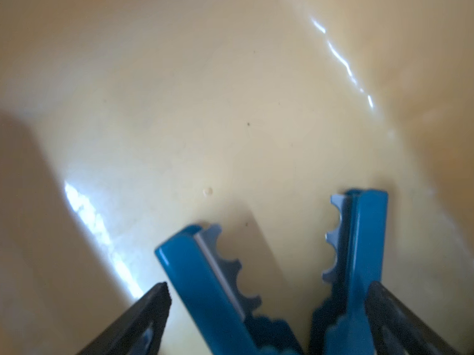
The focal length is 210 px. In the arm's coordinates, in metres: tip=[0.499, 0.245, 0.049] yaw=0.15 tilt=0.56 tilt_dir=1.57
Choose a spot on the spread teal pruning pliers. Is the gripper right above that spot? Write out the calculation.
Spread teal pruning pliers: pixel (206, 280)
Going straight down, the gripper lands at: (265, 272)
Error right in the picture ≈ -0.027 m
Error up in the picture ≈ 0.008 m (measured parallel to the ground, though from here the point appears below the landing spot)
Picture right, in the arm's axes = (cos(yaw), sin(yaw)) = (cos(0.15), sin(0.15)) = (0.989, 0.149)
Picture up, in the arm's axes = (-sin(yaw), cos(yaw)) = (-0.149, 0.989)
Move = error right · picture right + error up · picture up = -0.027 · (0.989, 0.149) + 0.008 · (-0.149, 0.989) = (-0.028, 0.004) m
New position = tip + move = (0.499, 0.245) + (-0.028, 0.004) = (0.471, 0.249) m
Distance to move = √((-0.028)² + 0.004²) = 0.028 m
Lined up (within 0.02 m)? 0.028 ≥ 0.02, so no
